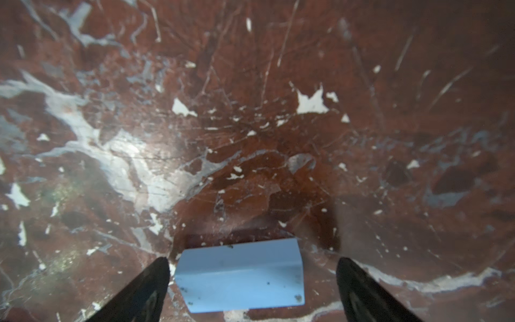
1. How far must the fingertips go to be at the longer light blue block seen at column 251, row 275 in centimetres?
1.0cm.
